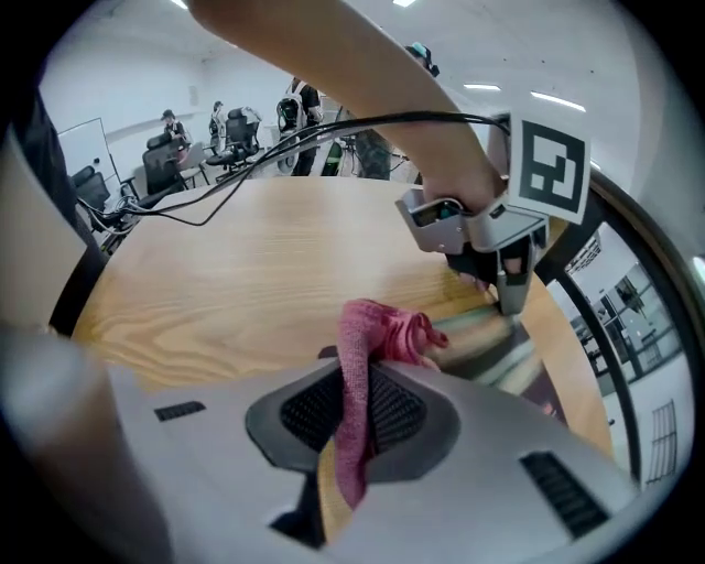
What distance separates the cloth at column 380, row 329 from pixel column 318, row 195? roughly 262 mm
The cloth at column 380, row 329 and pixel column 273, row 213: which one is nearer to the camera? Looks like the cloth at column 380, row 329.
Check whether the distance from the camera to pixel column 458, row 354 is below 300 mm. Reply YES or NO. YES.
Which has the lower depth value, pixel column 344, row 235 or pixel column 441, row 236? Should be pixel column 441, row 236.
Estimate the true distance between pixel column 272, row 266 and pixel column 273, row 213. Roughly 110 mm.
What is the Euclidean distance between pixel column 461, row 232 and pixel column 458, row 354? 106 mm or so.
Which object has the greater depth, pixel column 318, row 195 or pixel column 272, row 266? Pixel column 318, row 195, by depth.
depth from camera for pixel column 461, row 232 Approximately 130 mm.
